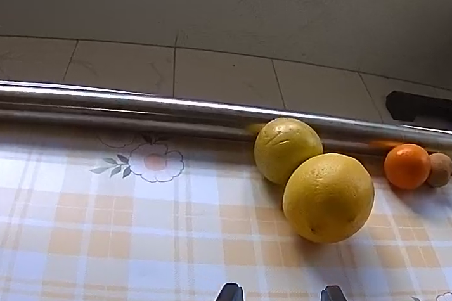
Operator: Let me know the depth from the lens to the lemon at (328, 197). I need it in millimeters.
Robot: 278 millimeters
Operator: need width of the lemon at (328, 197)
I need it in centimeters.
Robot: 5.7 centimeters
